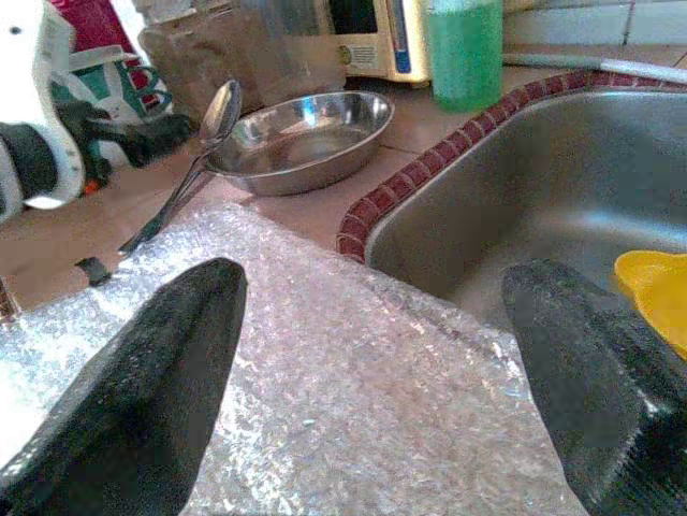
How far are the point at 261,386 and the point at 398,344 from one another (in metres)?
0.06

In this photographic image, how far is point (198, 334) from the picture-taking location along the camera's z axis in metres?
0.07

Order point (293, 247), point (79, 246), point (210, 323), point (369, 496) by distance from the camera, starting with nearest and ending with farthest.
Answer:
point (210, 323) < point (369, 496) < point (293, 247) < point (79, 246)

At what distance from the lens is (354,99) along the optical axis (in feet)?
1.25

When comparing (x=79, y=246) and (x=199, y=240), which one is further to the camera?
(x=79, y=246)

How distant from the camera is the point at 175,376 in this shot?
6.4cm

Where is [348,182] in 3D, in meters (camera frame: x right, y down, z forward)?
(0.005, -0.052, 0.323)

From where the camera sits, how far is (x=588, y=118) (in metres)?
0.39

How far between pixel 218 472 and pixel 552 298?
0.12 meters

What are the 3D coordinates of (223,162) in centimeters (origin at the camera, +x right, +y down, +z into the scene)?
(-9.5, -7.2, 34.9)

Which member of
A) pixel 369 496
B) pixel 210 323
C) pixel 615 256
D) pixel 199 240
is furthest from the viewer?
pixel 615 256

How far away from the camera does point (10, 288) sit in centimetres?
31.9

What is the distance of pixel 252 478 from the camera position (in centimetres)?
13.8

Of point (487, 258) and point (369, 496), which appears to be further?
point (487, 258)

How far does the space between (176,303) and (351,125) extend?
332mm

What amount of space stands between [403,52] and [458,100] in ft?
0.24

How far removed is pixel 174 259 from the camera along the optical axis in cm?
25.8

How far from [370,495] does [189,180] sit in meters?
0.33

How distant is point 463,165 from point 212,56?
27.2 cm

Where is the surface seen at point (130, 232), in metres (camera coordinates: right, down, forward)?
(-0.168, -0.015, 0.342)

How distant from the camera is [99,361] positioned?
6.3cm

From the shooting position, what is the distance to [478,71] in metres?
0.36

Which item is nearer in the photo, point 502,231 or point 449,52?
point 449,52
